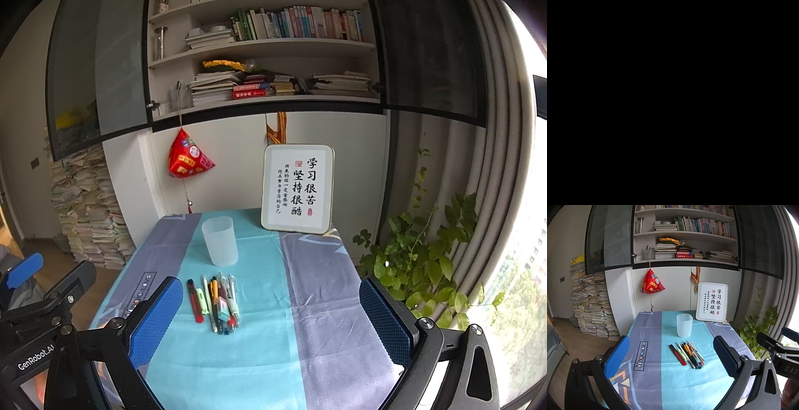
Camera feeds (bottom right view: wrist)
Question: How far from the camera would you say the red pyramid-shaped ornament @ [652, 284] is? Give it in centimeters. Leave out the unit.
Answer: 71.2

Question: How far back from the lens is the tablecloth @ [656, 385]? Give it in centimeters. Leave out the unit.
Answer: 24.1

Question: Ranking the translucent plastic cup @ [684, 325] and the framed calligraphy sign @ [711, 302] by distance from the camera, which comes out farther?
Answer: framed calligraphy sign

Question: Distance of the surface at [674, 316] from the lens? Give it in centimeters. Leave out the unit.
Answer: 65.2

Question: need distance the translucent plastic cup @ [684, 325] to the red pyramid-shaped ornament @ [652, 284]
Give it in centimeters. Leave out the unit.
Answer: 42.4

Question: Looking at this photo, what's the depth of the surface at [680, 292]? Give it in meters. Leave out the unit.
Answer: 0.881

